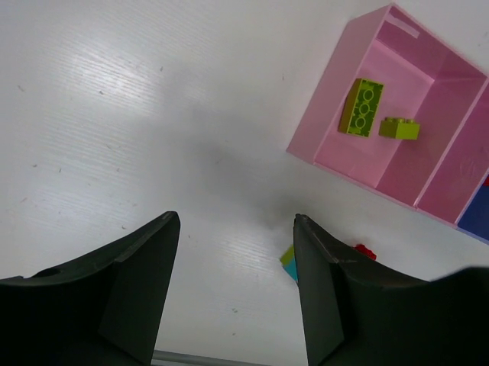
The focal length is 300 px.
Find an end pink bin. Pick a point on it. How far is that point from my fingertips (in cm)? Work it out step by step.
Where the fingertips would meet: pixel (232, 219), depth ≈ 14.9 cm
End pink bin: pixel (433, 173), depth ≈ 34.2 cm
Ahead = object depth - fingertip depth = 34.2 - 14.9 = 19.3 cm
Right of the fingertips ≈ 22.3 cm
Down from the fingertips ≈ -3.1 cm
Straight-line distance = sqrt(ahead^2 + right^2 + down^2) = sqrt(19.3^2 + 22.3^2 + (-3.1)^2) = 29.7 cm
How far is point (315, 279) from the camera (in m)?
0.094
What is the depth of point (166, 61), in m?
0.306
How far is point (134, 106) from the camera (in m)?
0.311
